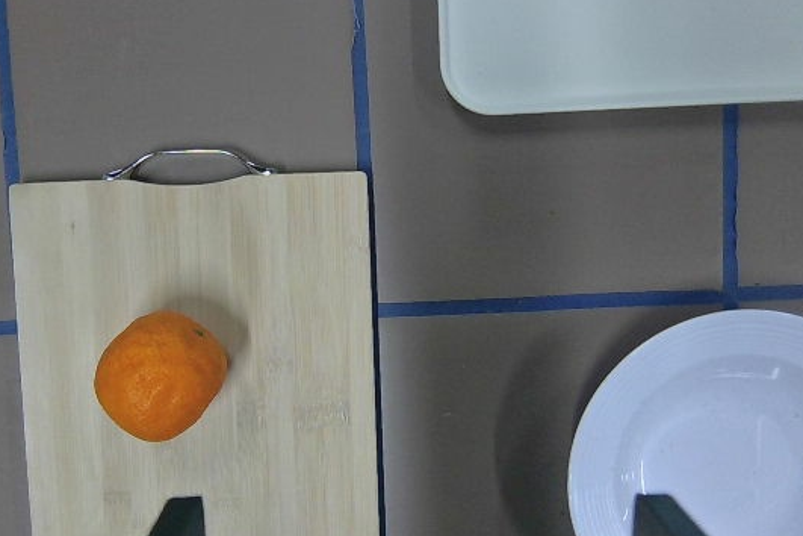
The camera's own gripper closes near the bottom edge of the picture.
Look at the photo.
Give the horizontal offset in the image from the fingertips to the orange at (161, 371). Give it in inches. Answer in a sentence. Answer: Lining my fingers up with the orange at (161, 371) takes a sideways move of 5.2 in to the left.
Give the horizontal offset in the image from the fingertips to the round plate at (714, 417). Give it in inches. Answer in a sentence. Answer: Lining my fingers up with the round plate at (714, 417) takes a sideways move of 9.0 in to the right.
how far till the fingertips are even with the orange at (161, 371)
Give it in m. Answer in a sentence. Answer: The forward offset of the orange at (161, 371) from the gripper's fingertips along the approach axis is 0.259 m.
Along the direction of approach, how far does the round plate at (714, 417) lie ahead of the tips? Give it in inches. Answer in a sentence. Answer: Measured along the approach axis, the fingertips are short of the round plate at (714, 417) by 11.9 in.
